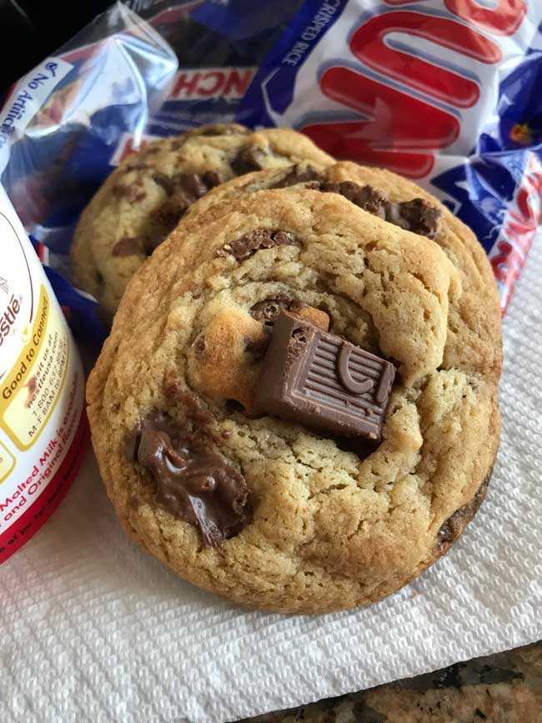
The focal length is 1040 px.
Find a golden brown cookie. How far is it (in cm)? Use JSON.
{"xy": [281, 468], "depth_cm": 19.9}
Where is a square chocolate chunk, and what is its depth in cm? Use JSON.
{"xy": [323, 380], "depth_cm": 19.7}
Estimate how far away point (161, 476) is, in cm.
19.9
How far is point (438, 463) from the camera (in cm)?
20.5
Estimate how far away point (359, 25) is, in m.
0.255
